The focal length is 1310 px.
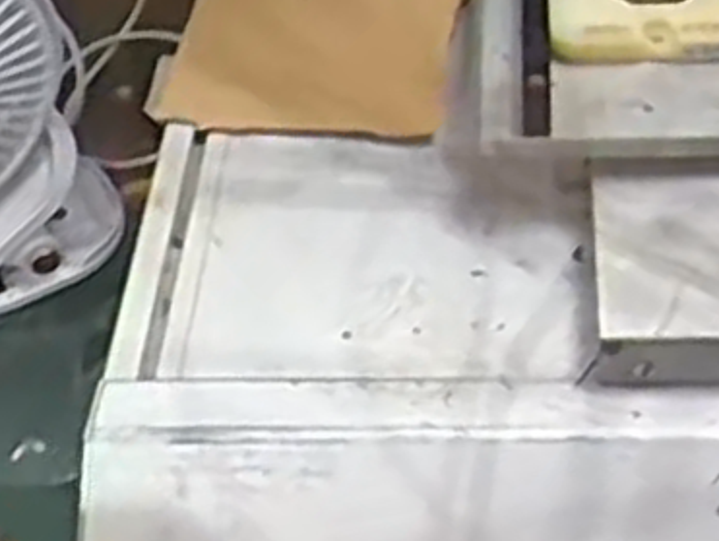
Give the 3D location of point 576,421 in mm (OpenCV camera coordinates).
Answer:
(69, 48, 418)

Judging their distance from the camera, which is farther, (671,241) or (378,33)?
(378,33)

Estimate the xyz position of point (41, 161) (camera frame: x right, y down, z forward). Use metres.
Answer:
(-0.154, -0.053, 0.651)

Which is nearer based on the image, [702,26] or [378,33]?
[702,26]

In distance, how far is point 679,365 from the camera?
413mm

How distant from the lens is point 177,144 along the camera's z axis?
519 mm

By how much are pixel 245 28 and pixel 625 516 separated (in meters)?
0.281

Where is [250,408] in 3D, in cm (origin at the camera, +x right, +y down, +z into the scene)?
(-3.5, 4.5, 43.7)

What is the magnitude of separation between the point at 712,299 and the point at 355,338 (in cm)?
12.1

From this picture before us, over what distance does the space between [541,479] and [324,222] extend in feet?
0.423

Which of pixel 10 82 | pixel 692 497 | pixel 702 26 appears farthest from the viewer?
pixel 10 82

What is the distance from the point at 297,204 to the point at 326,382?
80 mm

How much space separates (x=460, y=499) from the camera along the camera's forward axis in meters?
0.419

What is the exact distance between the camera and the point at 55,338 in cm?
66.2

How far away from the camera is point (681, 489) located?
40.7 cm

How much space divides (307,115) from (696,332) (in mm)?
229

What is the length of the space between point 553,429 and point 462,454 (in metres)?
0.030

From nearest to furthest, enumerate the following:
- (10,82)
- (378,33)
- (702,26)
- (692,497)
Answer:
(692,497) → (702,26) → (378,33) → (10,82)

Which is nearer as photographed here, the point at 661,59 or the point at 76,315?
the point at 661,59

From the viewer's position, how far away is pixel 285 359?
0.450 m

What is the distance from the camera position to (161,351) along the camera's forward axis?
18.05 inches

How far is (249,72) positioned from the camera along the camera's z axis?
0.585 meters

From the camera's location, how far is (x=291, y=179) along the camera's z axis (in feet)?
1.631
